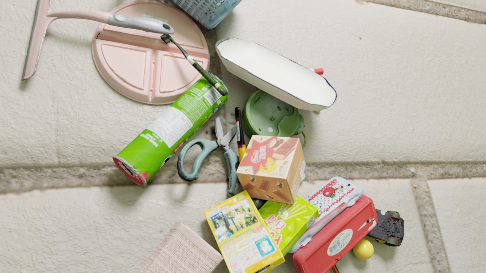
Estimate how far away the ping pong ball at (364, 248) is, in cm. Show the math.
Opposite edges: (356, 257), (371, 243)
Actual size across the view ≈ 4.1 cm
Size in the image = √((371 − 356)² + (257 − 243)²) = 21 px
Focal length ≈ 350 px
Distance = focal length × actual size ÷ size in the image = 350 × 4.1 ÷ 21 = 68.3 cm
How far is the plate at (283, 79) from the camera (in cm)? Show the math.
Opposite edges: (215, 44), (333, 103)
Actual size across the view ≈ 26.8 cm
Size in the image = √((333 − 215)² + (103 − 44)²) = 132 px
Distance = focal length × actual size ÷ size in the image = 350 × 26.8 ÷ 132 = 71.1 cm
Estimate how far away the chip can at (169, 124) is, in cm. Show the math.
Opposite edges: (211, 85), (125, 175)
Actual size across the view ≈ 22.6 cm
Size in the image = √((211 − 125)² + (175 − 85)²) = 124 px
Distance = focal length × actual size ÷ size in the image = 350 × 22.6 ÷ 124 = 63.8 cm
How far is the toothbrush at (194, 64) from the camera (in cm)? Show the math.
Opposite edges: (163, 34), (225, 95)
Actual size across the view ≈ 16.3 cm
Size in the image = √((225 − 163)² + (95 − 34)²) = 87 px
Distance = focal length × actual size ÷ size in the image = 350 × 16.3 ÷ 87 = 65.6 cm
